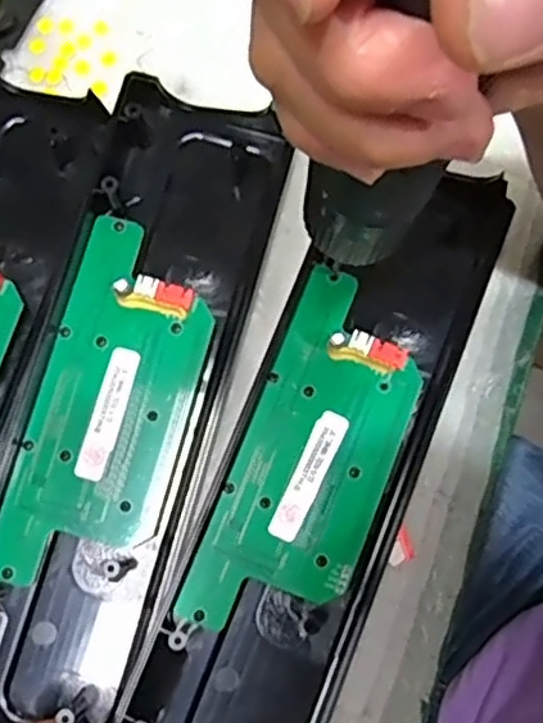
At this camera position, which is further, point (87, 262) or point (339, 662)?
point (87, 262)

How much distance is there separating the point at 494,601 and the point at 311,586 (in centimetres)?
23.0

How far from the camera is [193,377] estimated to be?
10.74 inches

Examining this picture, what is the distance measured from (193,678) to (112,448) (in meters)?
0.087

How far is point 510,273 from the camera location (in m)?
0.300

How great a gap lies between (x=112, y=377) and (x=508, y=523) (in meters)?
0.295

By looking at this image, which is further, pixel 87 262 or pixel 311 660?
pixel 87 262

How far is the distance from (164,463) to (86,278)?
7.6 cm

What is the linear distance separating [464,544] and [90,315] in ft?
0.540

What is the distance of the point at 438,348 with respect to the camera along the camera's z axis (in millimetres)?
284

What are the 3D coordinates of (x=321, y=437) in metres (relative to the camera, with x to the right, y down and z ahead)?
(0.018, 0.028, 0.267)

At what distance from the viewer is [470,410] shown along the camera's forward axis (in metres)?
0.285

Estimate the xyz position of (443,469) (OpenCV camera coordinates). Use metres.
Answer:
(0.066, 0.042, 0.280)

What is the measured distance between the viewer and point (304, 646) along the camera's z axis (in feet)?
0.844

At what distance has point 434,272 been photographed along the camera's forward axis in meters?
0.292

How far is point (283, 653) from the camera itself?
25.7cm

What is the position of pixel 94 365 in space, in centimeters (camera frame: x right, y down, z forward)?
(-6.5, 0.2, 27.2)

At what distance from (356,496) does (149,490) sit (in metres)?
0.075

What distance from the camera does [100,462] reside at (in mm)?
263

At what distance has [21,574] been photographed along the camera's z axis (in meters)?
0.255
